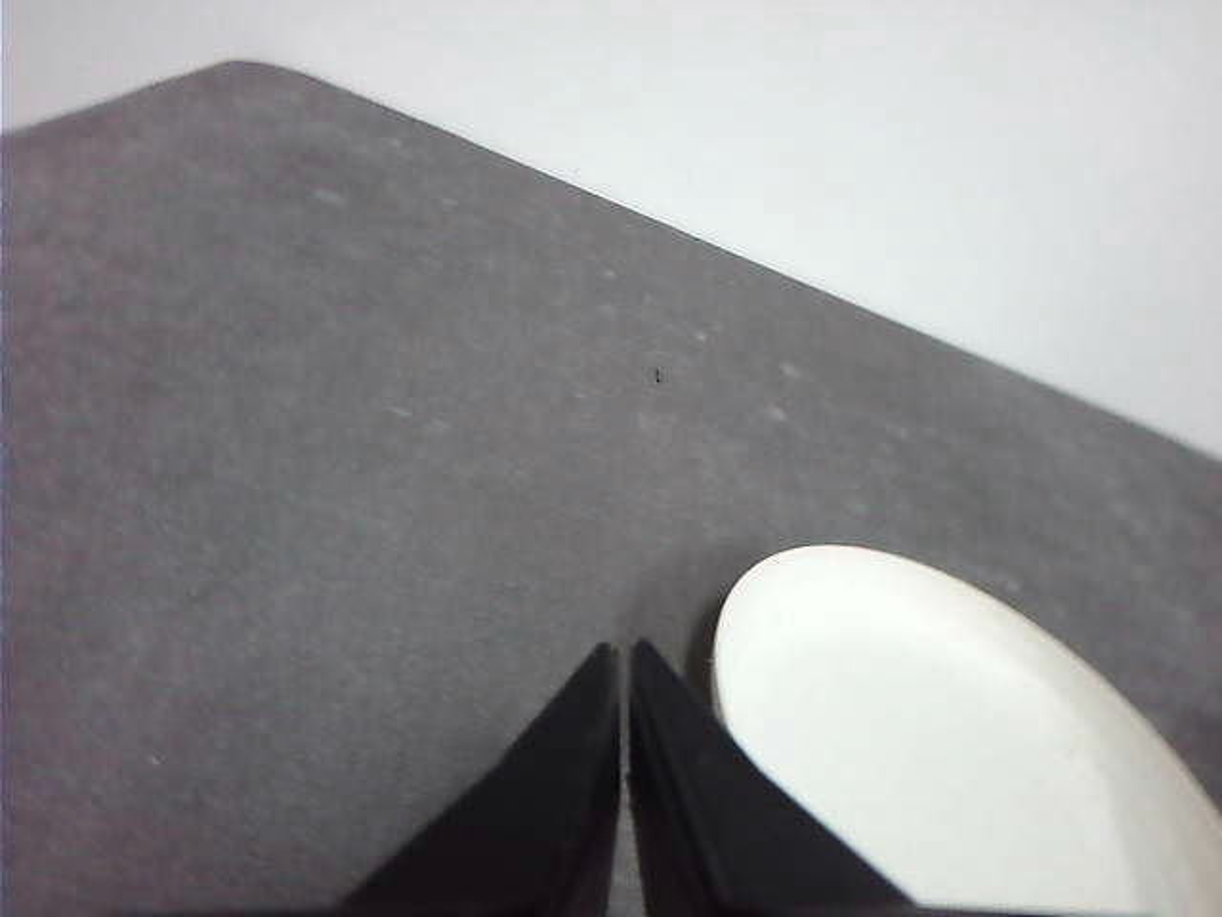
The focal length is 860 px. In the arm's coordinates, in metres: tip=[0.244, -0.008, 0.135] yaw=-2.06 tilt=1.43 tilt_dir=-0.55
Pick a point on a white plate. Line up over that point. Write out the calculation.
White plate: at (936, 747)
Going straight down, the gripper lands: below the picture
Error right in the picture ≈ 0.167 m
Error up in the picture ≈ 0.134 m
Picture right, in the arm's axes = (cos(yaw), sin(yaw)) = (cos(-2.06), sin(-2.06)) = (-0.470, -0.883)
Picture up, in the arm's axes = (-sin(yaw), cos(yaw)) = (0.883, -0.470)
Move = error right × picture right + error up × picture up = 0.167 × (-0.470, -0.883) + 0.134 × (0.883, -0.470) = (0.040, -0.210) m
New position = tip + move = (0.244, -0.008) + (0.040, -0.210) = (0.284, -0.218) m
Length of the move = √(0.040² + (-0.210)²) = 0.214 m
Lined up already (within 0.02 m)? 0.214 ≥ 0.02, so no
